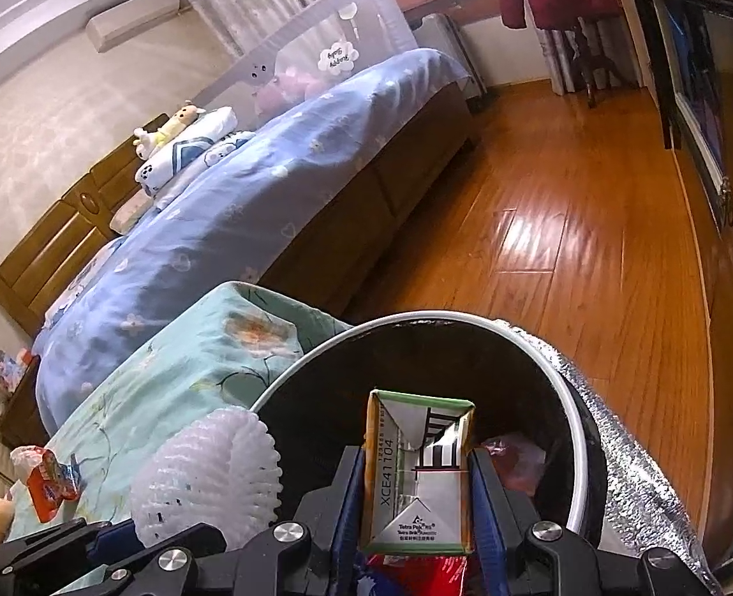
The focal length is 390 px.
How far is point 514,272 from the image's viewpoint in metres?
0.904

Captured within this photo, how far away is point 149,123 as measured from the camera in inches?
92.68

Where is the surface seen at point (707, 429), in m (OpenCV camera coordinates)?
(0.521, 0.183, 0.411)

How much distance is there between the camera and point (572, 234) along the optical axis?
90.2cm

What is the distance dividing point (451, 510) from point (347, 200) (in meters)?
0.965

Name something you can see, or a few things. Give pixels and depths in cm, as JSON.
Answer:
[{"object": "milk carton", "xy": [418, 473], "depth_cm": 10.8}, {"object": "open trash bin", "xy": [580, 461], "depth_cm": 11.6}]

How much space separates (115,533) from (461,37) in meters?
2.467

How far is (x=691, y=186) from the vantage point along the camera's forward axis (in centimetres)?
55.8

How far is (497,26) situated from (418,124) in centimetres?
126.1

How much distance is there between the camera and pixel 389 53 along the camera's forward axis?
1509 millimetres

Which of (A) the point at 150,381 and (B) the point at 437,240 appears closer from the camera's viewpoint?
(A) the point at 150,381

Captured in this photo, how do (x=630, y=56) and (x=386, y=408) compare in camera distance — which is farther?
(x=630, y=56)

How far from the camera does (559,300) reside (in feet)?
2.537

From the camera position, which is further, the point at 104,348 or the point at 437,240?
the point at 437,240

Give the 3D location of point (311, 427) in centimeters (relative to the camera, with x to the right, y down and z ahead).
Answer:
(-3.7, 8.2, 24.4)

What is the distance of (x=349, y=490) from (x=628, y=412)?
61.6 centimetres

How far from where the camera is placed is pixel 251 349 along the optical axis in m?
0.320

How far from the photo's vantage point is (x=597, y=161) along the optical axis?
1107 millimetres
